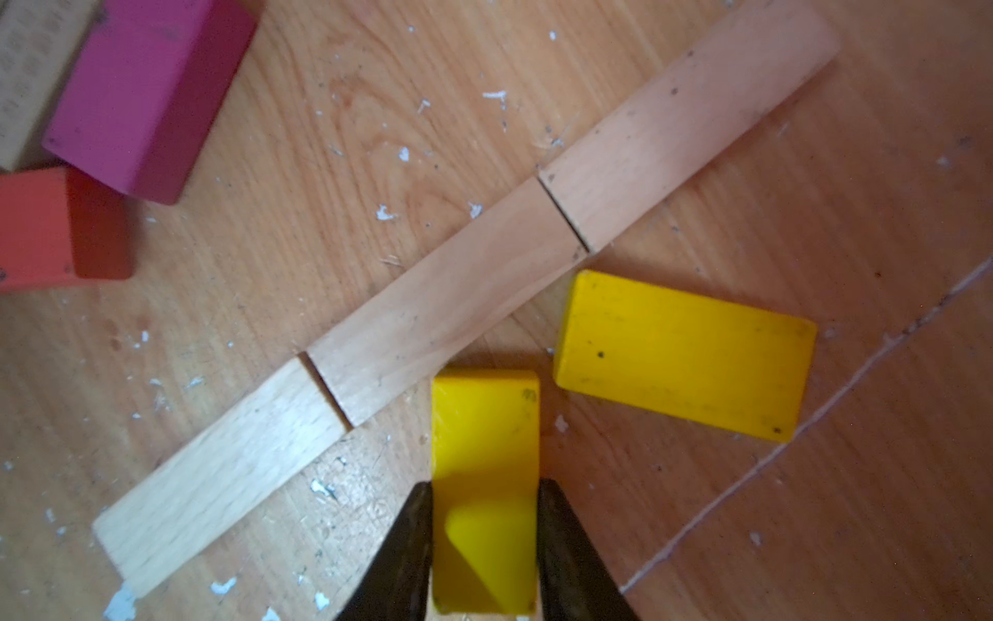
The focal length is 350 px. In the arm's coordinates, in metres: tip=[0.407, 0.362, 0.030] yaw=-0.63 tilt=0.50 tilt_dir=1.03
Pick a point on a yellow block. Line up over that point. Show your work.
Yellow block: pixel (483, 425)
Going straight down, the gripper lands at: (488, 501)
Offset right in the picture ≈ 0.000 m
Offset up in the picture ≈ 0.022 m
Picture right, in the arm's axes = (cos(yaw), sin(yaw)) = (cos(-0.63), sin(-0.63)) = (0.808, -0.589)
Picture up, in the arm's axes = (-sin(yaw), cos(yaw)) = (0.589, 0.808)
Move = offset right × picture right + offset up × picture up = 0.000 × (0.808, -0.589) + 0.022 × (0.589, 0.808) = (0.013, 0.018) m
Target = tip + move = (0.407, 0.362) + (0.013, 0.018) = (0.420, 0.380) m
Length of the move = √(0.013² + 0.018²) = 0.022 m
Lined up to begin with (within 0.02 m)? 0.022 ≥ 0.02, so no
